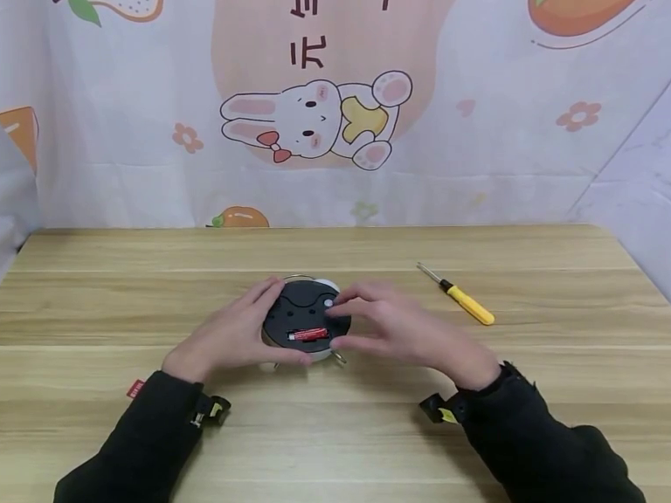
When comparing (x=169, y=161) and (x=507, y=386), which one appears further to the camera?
(x=169, y=161)

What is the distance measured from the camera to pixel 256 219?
2.285 ft

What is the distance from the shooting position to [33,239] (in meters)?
0.64

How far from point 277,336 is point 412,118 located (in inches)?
14.27

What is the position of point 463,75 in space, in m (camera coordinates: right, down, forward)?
(0.152, -0.236, 0.510)

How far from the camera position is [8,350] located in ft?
1.64

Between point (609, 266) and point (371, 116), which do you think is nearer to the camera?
point (371, 116)

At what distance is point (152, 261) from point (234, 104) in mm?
303

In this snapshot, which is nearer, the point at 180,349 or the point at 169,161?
the point at 180,349

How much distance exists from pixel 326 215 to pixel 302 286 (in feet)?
0.64

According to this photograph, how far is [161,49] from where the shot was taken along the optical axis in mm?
448

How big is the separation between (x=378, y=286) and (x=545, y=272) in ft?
1.13

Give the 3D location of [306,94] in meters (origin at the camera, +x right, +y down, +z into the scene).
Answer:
(-0.038, -0.226, 0.517)

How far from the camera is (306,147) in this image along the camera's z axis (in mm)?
584

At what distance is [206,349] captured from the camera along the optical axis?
0.42 metres

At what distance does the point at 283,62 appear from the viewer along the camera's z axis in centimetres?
47.6

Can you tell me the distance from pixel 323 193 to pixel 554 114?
331 millimetres

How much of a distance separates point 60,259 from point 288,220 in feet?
1.27

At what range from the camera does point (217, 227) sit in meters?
0.70

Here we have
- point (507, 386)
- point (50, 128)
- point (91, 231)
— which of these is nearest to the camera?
point (507, 386)

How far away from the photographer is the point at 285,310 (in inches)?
21.17

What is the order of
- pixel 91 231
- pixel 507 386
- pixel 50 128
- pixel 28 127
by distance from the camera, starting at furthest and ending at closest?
pixel 91 231, pixel 50 128, pixel 28 127, pixel 507 386

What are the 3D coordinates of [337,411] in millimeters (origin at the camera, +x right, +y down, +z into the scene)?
(1, 214, 505)
